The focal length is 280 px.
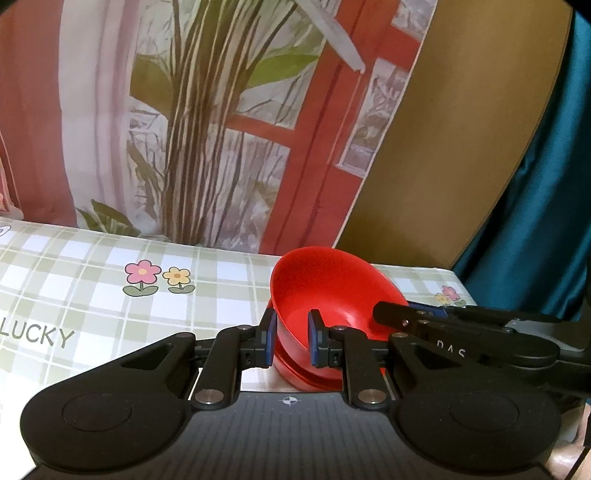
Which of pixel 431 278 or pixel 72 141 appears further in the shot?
pixel 431 278

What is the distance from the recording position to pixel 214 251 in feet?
1.073

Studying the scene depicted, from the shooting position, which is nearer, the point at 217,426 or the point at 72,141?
the point at 217,426

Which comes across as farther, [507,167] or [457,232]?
[457,232]

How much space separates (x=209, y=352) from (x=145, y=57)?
10.41 inches

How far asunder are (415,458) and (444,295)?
0.420m

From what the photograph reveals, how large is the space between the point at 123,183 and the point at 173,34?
0.182 metres

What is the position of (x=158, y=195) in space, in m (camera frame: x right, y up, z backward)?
(-0.159, 0.062, -0.303)

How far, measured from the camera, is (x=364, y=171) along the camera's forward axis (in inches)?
12.55

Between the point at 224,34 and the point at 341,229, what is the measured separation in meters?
0.279

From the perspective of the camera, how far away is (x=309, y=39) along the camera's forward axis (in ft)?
0.686

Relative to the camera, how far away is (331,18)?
7.65 inches

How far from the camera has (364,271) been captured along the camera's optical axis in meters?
0.218

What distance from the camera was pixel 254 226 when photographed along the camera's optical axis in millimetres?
353

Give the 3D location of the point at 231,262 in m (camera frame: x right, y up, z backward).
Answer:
(-0.067, -0.019, -0.315)

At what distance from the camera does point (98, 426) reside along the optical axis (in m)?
0.038

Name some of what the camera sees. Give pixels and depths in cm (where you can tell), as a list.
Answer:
- backdrop (221, 129): 26.3 cm
- red bowl (332, 292): 22.3 cm
- teal curtain (547, 203)
- tablecloth (110, 295): 21.9 cm

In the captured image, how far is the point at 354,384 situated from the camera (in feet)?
0.207
